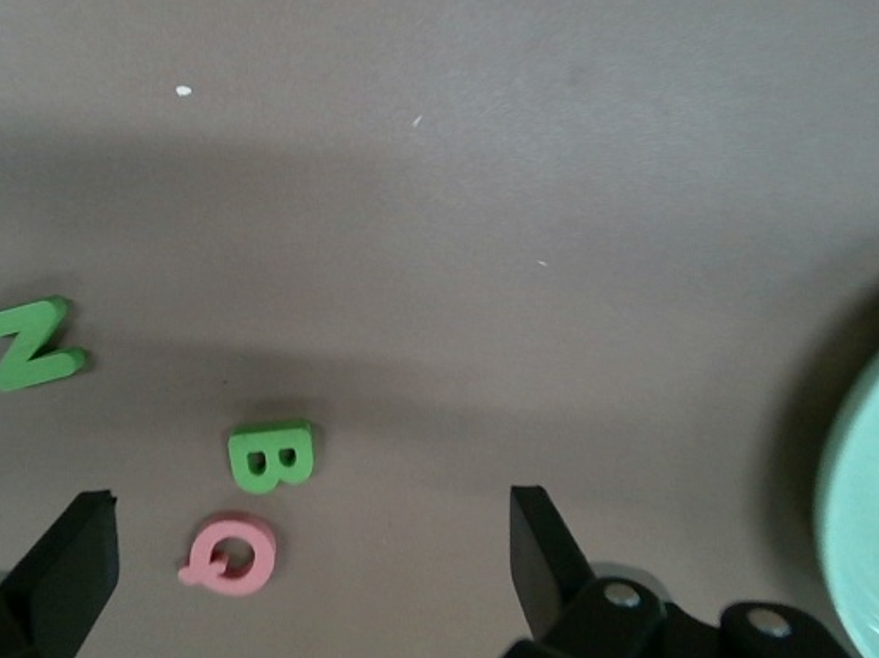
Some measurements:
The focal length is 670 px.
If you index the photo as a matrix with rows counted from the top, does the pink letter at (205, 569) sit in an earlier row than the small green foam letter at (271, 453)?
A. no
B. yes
A
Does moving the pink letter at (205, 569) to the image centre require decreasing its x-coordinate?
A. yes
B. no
B
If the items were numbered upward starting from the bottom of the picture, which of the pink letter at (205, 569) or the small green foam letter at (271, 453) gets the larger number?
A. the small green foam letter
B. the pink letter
A
